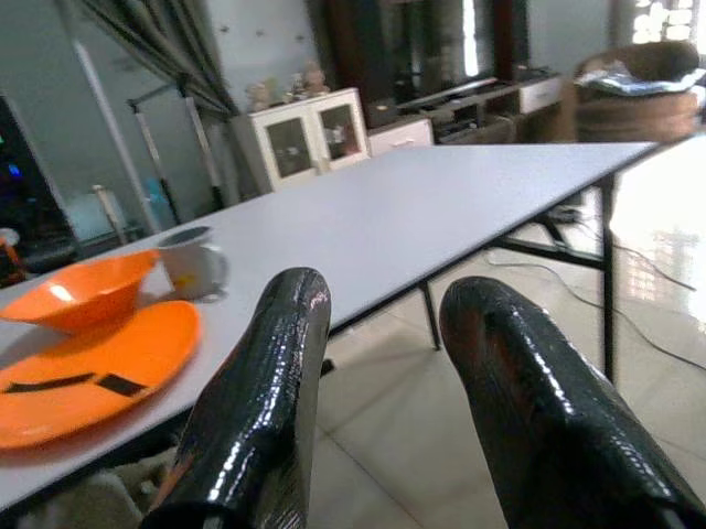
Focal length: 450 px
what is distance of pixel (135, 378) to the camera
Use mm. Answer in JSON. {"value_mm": 416}
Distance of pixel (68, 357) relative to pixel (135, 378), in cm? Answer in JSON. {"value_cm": 12.5}
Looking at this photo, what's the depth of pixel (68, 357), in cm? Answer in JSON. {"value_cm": 48.5}
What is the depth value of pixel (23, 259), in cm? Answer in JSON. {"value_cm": 91.6}
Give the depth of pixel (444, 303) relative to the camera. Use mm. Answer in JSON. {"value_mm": 107}
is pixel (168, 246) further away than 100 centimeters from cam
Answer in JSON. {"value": false}
